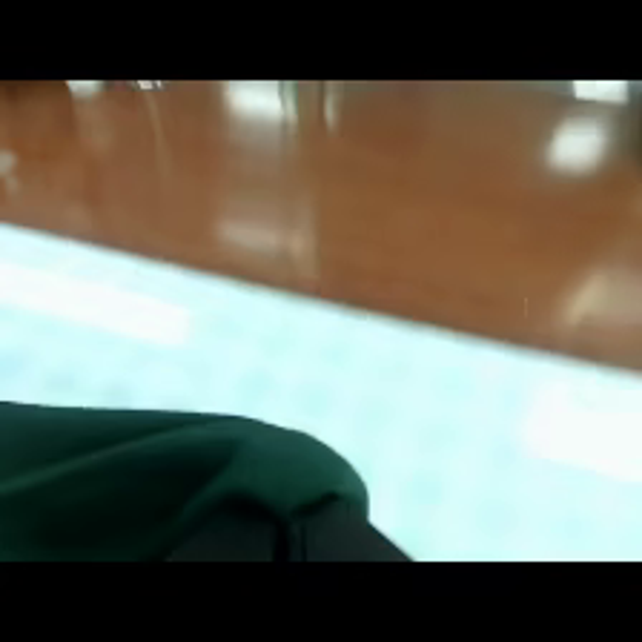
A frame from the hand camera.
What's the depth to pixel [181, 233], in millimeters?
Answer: About 1003 mm.
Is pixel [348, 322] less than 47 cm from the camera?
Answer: No.
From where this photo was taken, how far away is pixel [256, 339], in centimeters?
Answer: About 85.7 cm.
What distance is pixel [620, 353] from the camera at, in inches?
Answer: About 32.9 in.
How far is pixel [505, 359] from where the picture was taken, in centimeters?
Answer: About 81.8 cm.
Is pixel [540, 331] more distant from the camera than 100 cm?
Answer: No.
